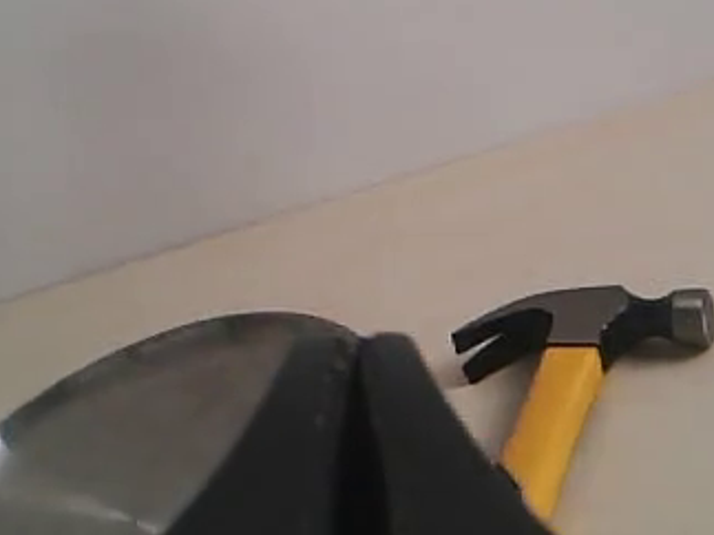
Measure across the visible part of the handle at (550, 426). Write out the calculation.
Real size ~ 2.3 cm
Edge pixels: (519, 415), (577, 436)
Size in pixels = sqrt((577 - 519)**2 + (436 - 415)**2) = 62 px
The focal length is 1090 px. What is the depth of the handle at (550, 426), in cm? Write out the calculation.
Depth = focal length * real size / size in pixels = 1090 * 2.3 / 62 = 40.4 cm
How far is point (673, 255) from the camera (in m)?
0.536
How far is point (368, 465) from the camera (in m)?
0.095
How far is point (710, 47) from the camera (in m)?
0.690
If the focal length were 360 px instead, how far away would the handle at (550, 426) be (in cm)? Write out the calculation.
Depth = focal length * real size / size in pixels = 360 * 2.3 / 62 = 13.4 cm
